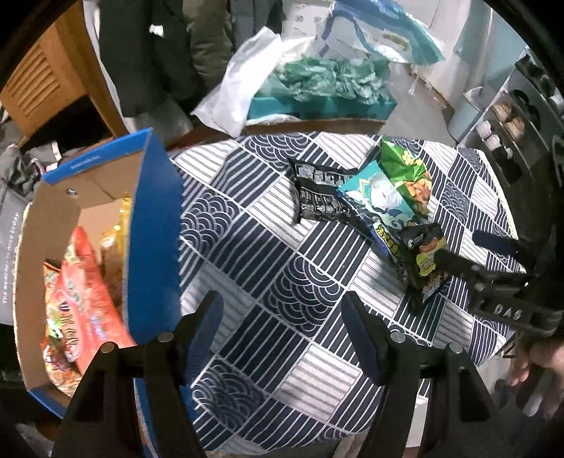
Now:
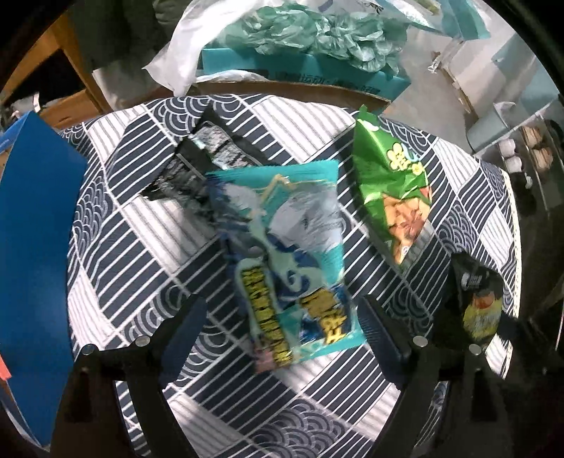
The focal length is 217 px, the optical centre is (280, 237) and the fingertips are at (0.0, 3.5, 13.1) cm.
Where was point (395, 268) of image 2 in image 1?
[422, 218]
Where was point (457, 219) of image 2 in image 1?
[451, 191]
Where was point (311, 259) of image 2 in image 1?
[397, 211]
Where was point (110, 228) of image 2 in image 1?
[239, 224]
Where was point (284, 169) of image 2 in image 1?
[360, 175]
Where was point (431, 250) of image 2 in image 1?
[440, 213]
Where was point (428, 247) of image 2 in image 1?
[437, 211]
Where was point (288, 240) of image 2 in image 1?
[383, 207]
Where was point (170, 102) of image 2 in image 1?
[255, 138]
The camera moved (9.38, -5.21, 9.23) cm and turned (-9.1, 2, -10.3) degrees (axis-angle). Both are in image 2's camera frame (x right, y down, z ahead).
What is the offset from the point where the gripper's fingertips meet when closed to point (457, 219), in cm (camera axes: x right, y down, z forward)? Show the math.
Match in image 1: (451, 191)
Lens distortion: large, but it mostly cancels out here
Without the rotation = (451, 191) rotated by (9.1, -2, 10.3) degrees = (453, 187)
Disparity in y = 187 - 219 = -32 px
Pixels from centre = 187 - 237 = -50 px
Depth = (focal length * move down - pixels from centre * move ahead) / disparity = (217 * (-5.21) - (-50) * 9.23) / (-32) = (-1130.57 - (-461.5)) / (-32) = -669.07 / (-32) = 20.9 cm
Right of the camera: about 22.7 cm
Down from the camera: about -2.3 cm
From the fingertips = (right, down, depth) - fingertips = (22.7, -2.3, 20.9) - (0.0, 3.5, 13.1) = (22.7, -5.8, 7.8) cm
Between the fingers? no
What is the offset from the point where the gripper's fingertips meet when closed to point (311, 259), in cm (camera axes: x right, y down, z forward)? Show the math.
Match in image 1: (397, 211)
Lens distortion: too large to triangulate
Depth: about 14.5 cm
Right of the camera = (x - centre x) * depth / focal length = (311 - 280) * 14.5 / 217 = 2.1 cm
Down from the camera = (y - centre y) * depth / focal length = (259 - 237) * 14.5 / 217 = 1.5 cm
From the fingertips = (right, down, depth) - fingertips = (2.1, 1.5, 14.5) - (0.0, 3.5, 13.1) = (2.1, -2.0, 1.4) cm
Between the fingers? no
